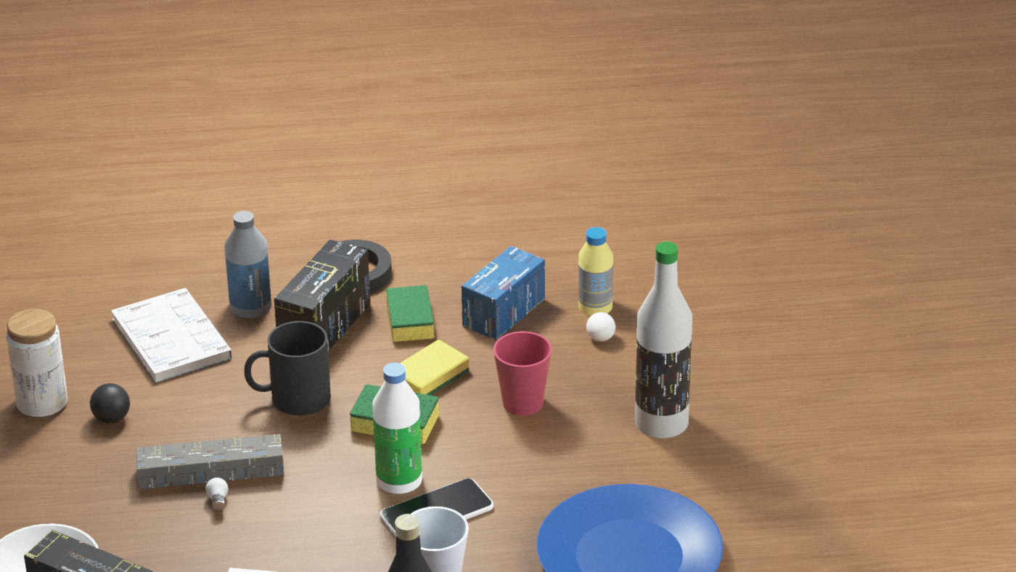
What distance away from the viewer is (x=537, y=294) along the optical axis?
4050mm

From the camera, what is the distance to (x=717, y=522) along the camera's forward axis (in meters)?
3.659

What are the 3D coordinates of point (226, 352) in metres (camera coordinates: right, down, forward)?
(-0.412, 0.097, 3.956)

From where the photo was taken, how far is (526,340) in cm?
385.3

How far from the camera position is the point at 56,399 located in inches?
151.41

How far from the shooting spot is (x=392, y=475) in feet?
12.127

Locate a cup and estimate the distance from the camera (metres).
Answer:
(522, 371), 3.789 metres

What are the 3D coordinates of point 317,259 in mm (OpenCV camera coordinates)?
(-281, -39, 3992)

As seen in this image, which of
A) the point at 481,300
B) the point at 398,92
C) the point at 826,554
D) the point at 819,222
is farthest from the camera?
the point at 398,92

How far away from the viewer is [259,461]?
372.6 centimetres

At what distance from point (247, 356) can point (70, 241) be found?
0.423m

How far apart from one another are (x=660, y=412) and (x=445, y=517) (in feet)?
1.285

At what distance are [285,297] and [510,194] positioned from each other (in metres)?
0.533

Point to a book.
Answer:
(171, 334)

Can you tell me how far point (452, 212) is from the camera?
13.998ft

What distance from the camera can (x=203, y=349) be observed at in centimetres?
395.5

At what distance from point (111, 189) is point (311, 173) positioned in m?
0.321

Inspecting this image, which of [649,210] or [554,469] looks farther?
[649,210]

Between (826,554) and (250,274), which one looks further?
(250,274)
